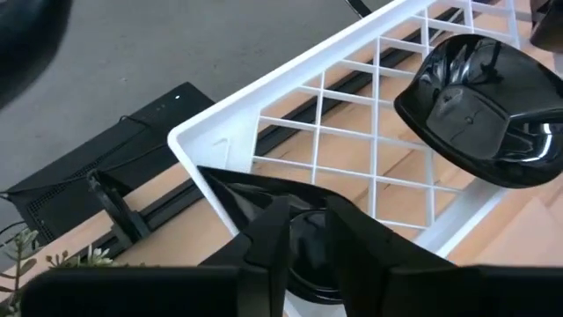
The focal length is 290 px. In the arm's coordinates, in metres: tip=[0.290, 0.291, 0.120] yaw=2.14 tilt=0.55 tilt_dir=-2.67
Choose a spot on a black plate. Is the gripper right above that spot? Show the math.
Black plate: pixel (307, 255)
Spot straight below the gripper: (303, 212)
Offset right in the image ≈ 0.001 m
Offset up in the image ≈ -0.019 m
Image right, in the arm's axes = (cos(yaw), sin(yaw)) = (cos(2.14), sin(2.14)) = (-0.539, 0.842)
Image up, in the arm's axes = (-sin(yaw), cos(yaw)) = (-0.842, -0.539)
Move = offset right × image right + offset up × image up = 0.001 × (-0.539, 0.842) + (-0.019) × (-0.842, -0.539) = (0.015, 0.011) m
Goal = tip + move = (0.290, 0.291) + (0.015, 0.011) = (0.305, 0.302) m
Length of the move = √(0.015² + 0.011²) = 0.019 m
Lined up (within 0.02 m)? 0.019 < 0.02, so yes
